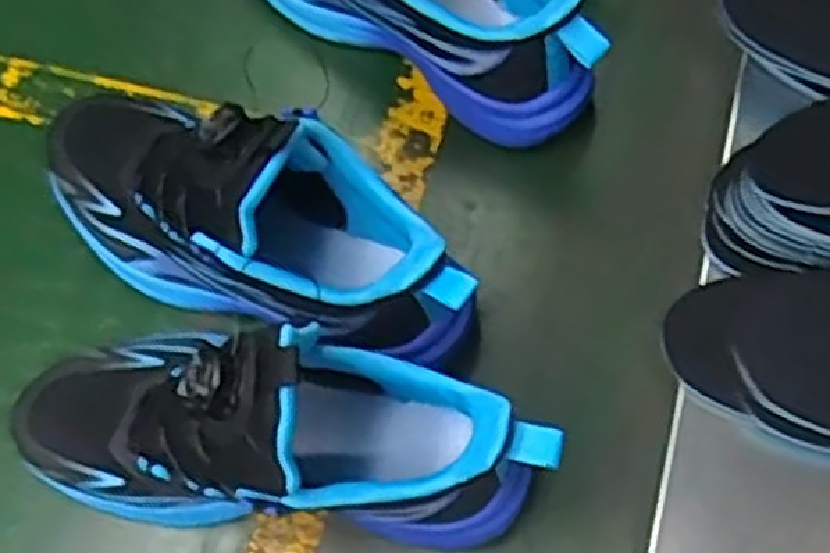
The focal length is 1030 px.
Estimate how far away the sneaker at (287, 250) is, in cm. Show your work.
Edges: (45, 176), (472, 275)
Real span parallel to the image plane ~ 21.1 cm
Span in the image = sqrt((472 - 45)**2 + (275 - 176)**2) = 438 px
Distance = focal length * real span / span in the image = 1030 * 21.1 / 438 = 49.6 cm
